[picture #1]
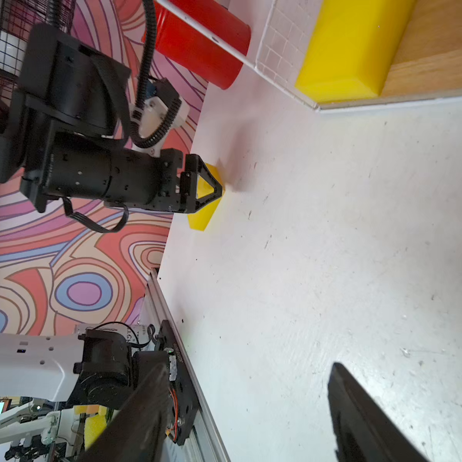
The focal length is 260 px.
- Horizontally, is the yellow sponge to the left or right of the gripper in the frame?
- Right.
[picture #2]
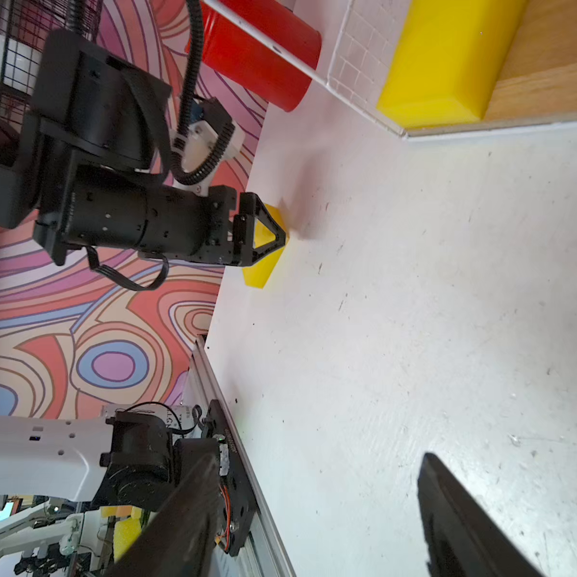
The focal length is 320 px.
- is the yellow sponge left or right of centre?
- Right.
